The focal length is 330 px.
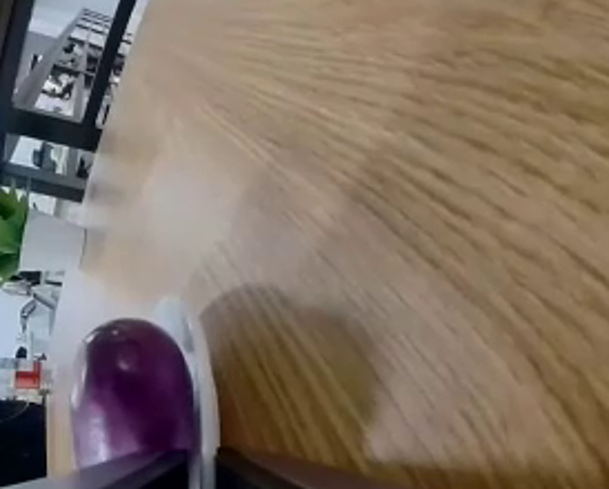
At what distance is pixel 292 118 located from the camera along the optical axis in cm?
12.5

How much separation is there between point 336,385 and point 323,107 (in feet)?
0.28

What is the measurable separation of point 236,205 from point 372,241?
6.9cm

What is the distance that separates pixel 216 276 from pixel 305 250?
5.2 cm

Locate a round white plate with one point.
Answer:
[205, 403]

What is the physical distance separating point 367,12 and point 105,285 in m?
0.30

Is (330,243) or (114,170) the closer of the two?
(330,243)

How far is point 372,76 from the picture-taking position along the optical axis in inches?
3.97

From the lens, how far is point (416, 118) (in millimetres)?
87

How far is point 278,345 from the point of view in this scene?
0.10m

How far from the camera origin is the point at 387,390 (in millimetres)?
77

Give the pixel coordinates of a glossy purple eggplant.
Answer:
(130, 387)

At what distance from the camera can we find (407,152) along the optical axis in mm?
87

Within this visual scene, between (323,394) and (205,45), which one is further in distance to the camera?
(205,45)

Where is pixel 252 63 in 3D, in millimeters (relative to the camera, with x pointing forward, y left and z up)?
(155, 21, 88)

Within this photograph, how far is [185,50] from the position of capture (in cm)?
23.5

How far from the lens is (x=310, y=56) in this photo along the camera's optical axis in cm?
12.4

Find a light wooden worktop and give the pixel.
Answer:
(543,125)

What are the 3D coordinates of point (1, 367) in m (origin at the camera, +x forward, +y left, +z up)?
(0.441, 0.572, -0.233)

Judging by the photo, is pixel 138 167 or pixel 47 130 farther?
pixel 47 130
